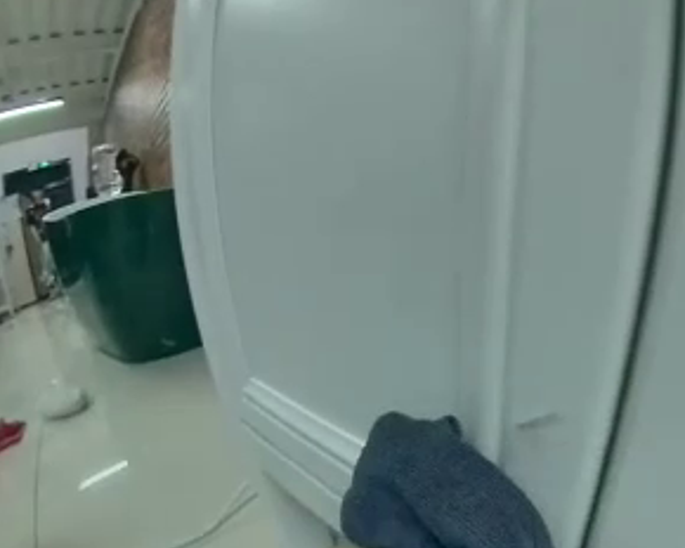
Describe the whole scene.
A pale panelled surface with raised trim fills most of the view, with a dark blue-grey cloth at its lower part. To the left, a dark green tub stands on a glossy light floor, where a cable, a rounded white object and something red also lie. Behind the tub are a brown patterned wall and a ceiling with a bright strip light.
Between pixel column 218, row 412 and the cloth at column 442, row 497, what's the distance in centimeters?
Around 86.6 centimeters
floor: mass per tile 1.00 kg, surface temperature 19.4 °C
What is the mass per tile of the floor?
The mass per tile of the floor is 1.00 kg.
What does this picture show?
A dark blue-grey cloth is held against a pale, door-like panel in a bright room with a green tub in the background.
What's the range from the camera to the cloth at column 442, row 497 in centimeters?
Around 8.8 centimeters
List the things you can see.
A pale panelled surface, a dark blue-grey cloth, a green tub, a shiny floor, a cable, a rounded white object, a red item and a ceiling light.
